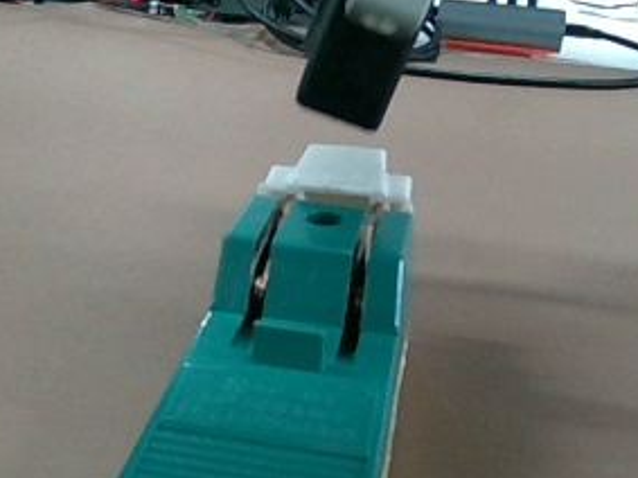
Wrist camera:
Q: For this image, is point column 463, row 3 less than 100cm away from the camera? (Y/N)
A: Y
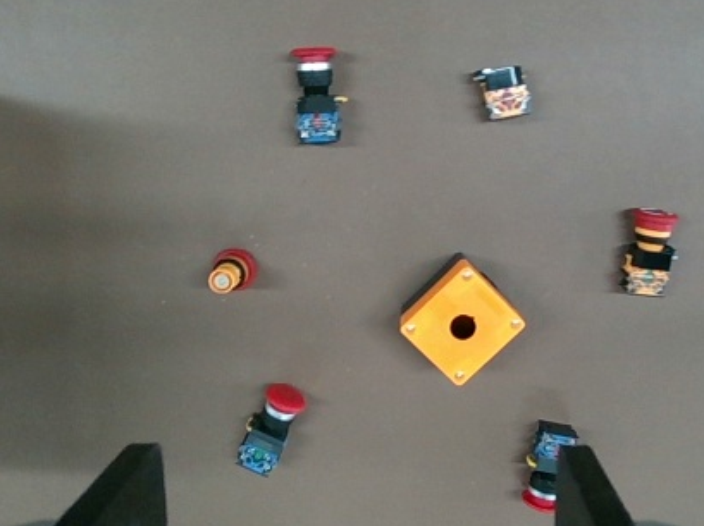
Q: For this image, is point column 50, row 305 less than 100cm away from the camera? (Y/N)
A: Y
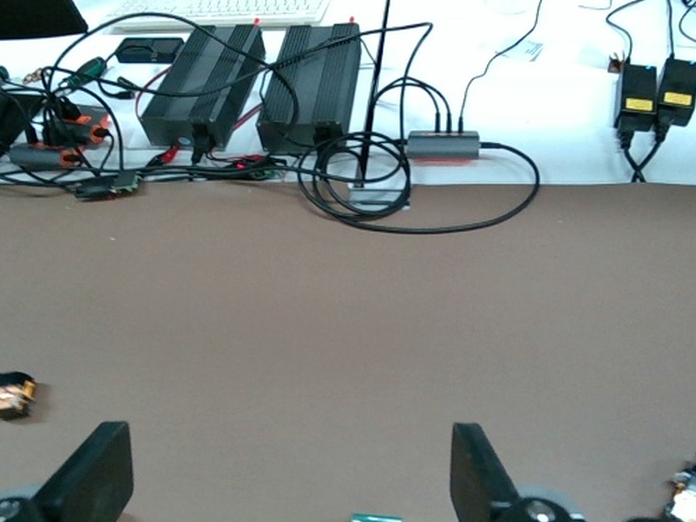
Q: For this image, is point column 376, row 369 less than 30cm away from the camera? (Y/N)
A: N
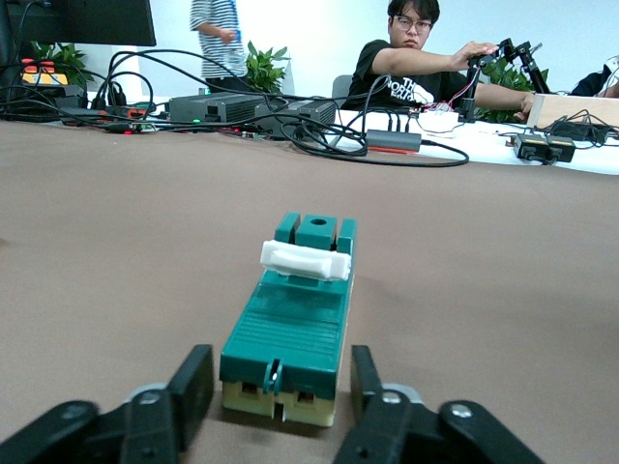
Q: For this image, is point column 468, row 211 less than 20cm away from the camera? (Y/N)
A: N
